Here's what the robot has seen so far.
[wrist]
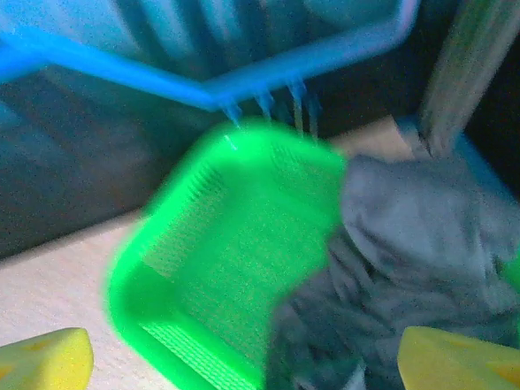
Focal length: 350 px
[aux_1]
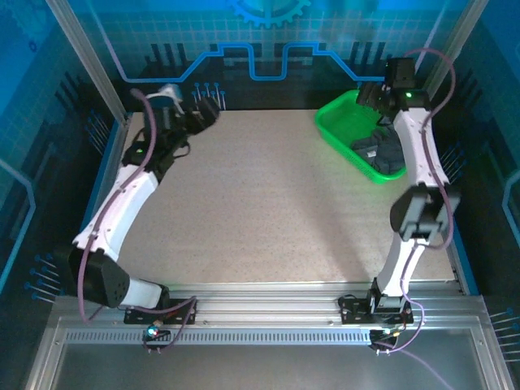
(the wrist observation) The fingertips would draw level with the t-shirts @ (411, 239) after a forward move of 19 cm.
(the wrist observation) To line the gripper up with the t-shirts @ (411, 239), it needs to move 15 cm right.
